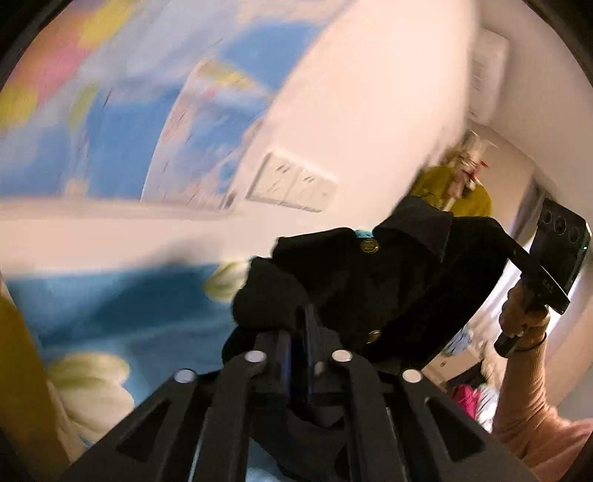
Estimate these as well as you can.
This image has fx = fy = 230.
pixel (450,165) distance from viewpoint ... 96.7cm
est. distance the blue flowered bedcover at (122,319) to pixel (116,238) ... 12.7cm
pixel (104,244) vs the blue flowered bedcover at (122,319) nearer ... pixel (104,244)
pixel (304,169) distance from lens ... 41.7cm
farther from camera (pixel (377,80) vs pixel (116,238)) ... pixel (377,80)
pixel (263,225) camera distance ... 44.7cm
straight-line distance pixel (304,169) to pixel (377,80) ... 26.5cm
